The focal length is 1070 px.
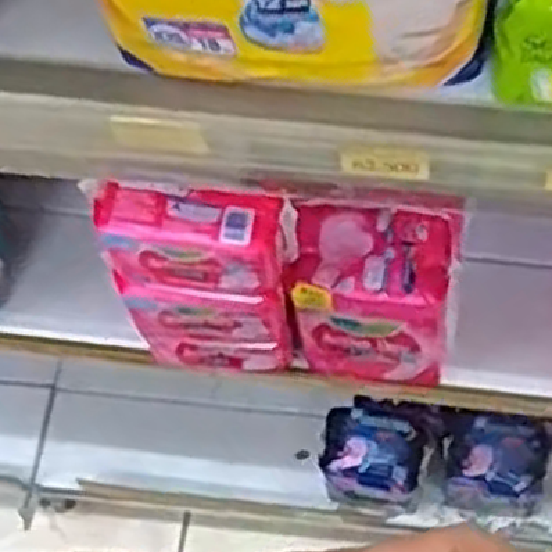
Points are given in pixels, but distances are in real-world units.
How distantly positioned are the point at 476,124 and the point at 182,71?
0.180 metres

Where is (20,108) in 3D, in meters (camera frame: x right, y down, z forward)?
(-0.152, -0.099, 0.685)

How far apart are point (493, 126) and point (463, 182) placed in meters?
0.043

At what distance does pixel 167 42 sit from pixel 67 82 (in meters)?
0.093

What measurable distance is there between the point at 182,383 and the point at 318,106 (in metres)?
0.831

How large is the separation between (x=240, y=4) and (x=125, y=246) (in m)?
0.241

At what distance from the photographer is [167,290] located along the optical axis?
844 millimetres

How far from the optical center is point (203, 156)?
656mm

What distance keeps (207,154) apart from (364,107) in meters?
0.098

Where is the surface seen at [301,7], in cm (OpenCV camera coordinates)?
(1.5, -14.3, 59.8)

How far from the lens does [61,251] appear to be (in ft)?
3.506

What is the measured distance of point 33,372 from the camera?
1.478 m

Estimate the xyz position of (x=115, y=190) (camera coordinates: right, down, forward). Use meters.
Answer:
(-0.109, -0.057, 0.775)

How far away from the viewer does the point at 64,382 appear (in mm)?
1469

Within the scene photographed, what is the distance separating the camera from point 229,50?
64.0 centimetres

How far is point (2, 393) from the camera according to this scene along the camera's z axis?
1481mm

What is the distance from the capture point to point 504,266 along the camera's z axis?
1039 mm

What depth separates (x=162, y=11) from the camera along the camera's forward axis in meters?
0.621
